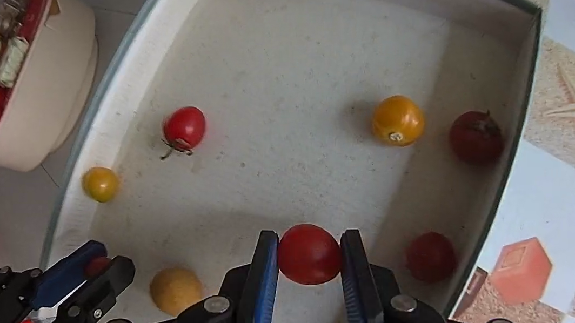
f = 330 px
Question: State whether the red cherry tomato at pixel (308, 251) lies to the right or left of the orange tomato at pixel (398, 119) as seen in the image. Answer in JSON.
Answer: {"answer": "left"}

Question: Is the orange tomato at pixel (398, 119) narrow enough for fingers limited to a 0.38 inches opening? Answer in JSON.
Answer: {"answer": false}

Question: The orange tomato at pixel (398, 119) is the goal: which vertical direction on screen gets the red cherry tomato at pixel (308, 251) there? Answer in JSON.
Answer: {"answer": "up"}

